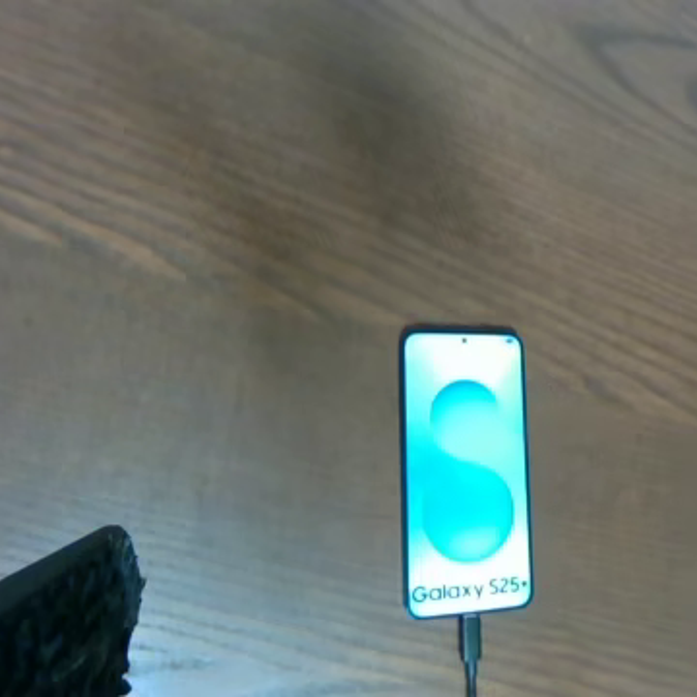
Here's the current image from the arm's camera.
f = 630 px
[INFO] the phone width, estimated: 7 centimetres
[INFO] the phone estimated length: 16 centimetres
